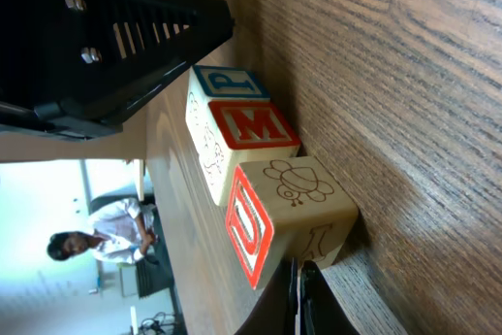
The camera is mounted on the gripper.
To point straight at the pale cat cube at pixel (x=292, y=215), the robot's hand shifts in its camera picture up.
